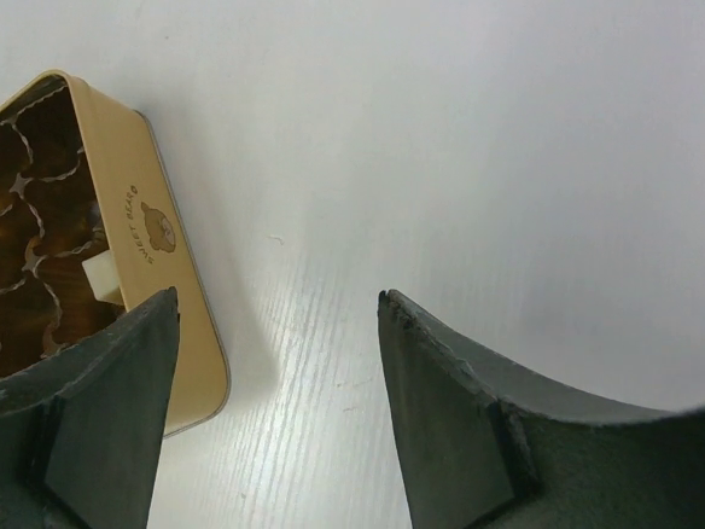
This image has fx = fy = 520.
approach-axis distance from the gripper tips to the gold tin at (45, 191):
4.0 inches.
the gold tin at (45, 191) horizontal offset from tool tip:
4.6 inches to the left.
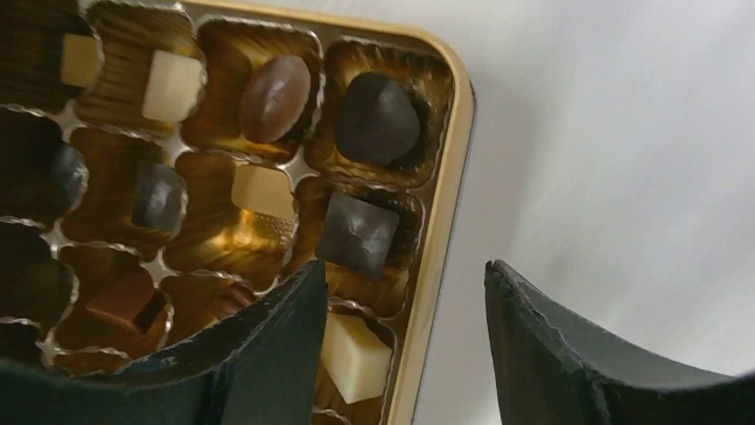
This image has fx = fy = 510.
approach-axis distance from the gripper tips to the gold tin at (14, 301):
0.8 inches.
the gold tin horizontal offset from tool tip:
6.3 inches to the left.
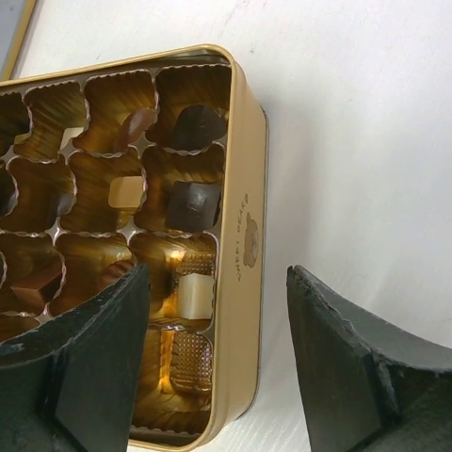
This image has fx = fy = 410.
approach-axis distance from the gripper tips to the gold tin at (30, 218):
2.7 inches.
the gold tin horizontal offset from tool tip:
4.2 inches to the left.
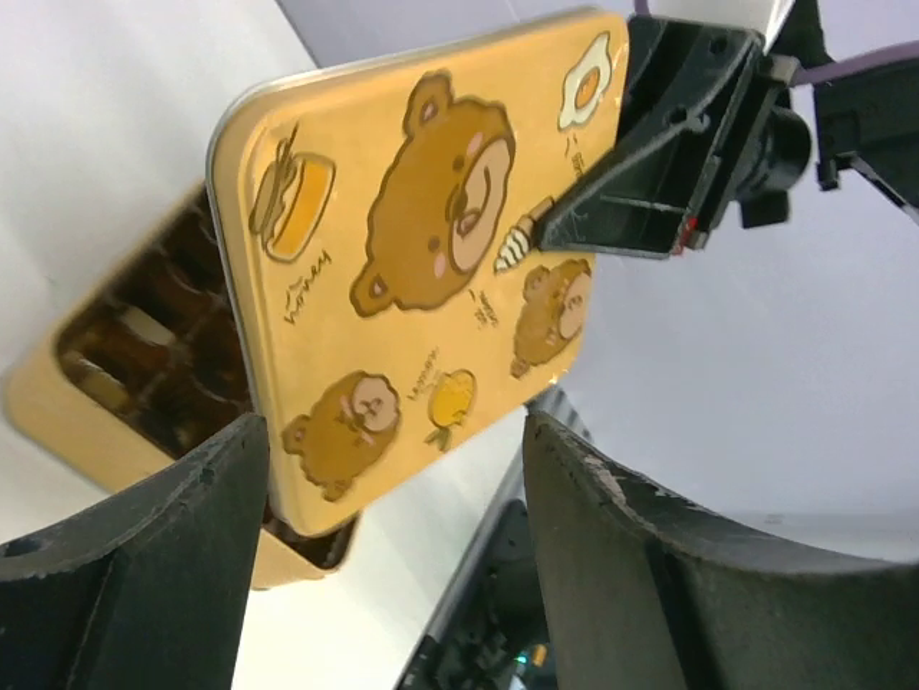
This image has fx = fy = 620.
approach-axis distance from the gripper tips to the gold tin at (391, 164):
3.5 inches.
